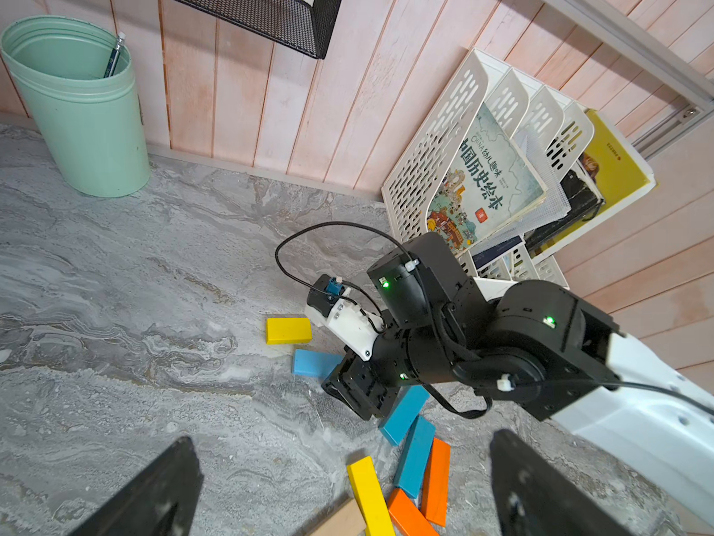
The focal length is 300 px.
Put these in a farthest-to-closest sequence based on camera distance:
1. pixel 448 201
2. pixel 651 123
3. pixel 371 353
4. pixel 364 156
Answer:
pixel 651 123 → pixel 364 156 → pixel 448 201 → pixel 371 353

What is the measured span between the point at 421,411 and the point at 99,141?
533 millimetres

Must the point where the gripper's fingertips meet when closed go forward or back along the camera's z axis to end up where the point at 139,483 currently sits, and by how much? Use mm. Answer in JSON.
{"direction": "back", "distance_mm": 25}

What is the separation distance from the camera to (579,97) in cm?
57.6

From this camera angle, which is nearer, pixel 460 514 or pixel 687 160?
pixel 460 514

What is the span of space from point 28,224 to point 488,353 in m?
0.520

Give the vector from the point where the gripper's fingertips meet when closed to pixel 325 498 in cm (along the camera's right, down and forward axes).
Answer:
(-3.3, 19.5, 24.4)

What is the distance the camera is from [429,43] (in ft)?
1.529

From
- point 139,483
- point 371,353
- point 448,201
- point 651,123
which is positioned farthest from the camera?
point 651,123

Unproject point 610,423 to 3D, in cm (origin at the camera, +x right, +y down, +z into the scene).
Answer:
(15.1, 8.7, 18.4)

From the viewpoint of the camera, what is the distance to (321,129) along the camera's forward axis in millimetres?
541

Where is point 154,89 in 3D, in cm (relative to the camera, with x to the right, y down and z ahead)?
(-30.2, -24.9, 43.9)

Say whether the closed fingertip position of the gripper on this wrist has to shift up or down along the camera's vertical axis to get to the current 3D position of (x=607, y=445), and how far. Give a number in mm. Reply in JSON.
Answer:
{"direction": "down", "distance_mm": 52}

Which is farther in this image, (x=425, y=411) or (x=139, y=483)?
(x=425, y=411)

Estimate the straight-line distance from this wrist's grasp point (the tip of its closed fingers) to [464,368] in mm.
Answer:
156

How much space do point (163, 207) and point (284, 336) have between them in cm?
25.3

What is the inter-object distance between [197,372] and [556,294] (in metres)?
0.367

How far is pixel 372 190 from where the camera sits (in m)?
0.674

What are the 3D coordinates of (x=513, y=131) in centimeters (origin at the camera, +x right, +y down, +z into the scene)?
(24.1, -19.7, 47.8)

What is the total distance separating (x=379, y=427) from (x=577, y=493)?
1.198 ft

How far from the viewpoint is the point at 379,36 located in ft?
1.458

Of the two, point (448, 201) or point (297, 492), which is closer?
point (297, 492)

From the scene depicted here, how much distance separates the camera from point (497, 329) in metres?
0.213

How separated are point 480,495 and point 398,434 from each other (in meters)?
0.149

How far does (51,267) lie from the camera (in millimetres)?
335

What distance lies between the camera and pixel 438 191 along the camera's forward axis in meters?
0.544

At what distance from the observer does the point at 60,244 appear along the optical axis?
1.148ft
